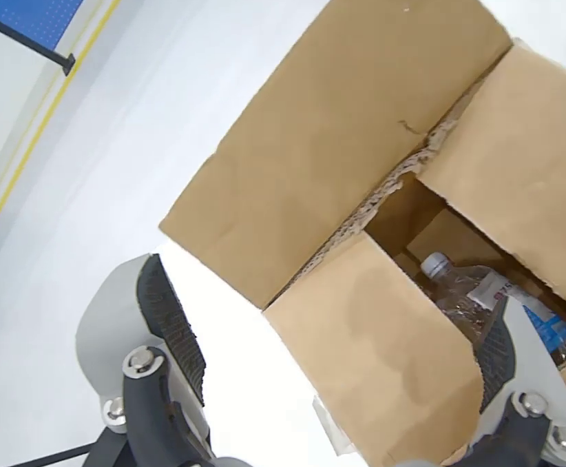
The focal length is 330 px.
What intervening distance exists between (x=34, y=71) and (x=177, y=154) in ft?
5.057

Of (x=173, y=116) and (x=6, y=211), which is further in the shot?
(x=6, y=211)

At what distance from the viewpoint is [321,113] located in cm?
27.6

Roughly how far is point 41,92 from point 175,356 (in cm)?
312.7

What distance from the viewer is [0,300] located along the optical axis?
2.504 metres

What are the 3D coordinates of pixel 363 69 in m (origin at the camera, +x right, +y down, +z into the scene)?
(0.063, -0.128, 0.266)

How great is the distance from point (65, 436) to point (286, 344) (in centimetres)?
214.5

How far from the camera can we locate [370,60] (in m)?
0.265

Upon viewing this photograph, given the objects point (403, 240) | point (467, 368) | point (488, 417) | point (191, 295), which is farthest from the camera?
point (191, 295)

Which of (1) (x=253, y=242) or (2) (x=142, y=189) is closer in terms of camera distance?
(1) (x=253, y=242)

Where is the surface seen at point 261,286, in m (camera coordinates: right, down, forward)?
(-0.020, 0.049, 0.311)

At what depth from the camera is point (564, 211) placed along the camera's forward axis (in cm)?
21.8

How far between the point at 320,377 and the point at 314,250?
0.364 ft

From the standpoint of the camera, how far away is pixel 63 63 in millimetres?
2445

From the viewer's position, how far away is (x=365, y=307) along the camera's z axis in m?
0.263

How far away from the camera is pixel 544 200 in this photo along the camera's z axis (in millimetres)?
227

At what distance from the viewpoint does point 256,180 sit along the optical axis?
28.9 cm

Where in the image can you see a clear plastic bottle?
[464, 289]
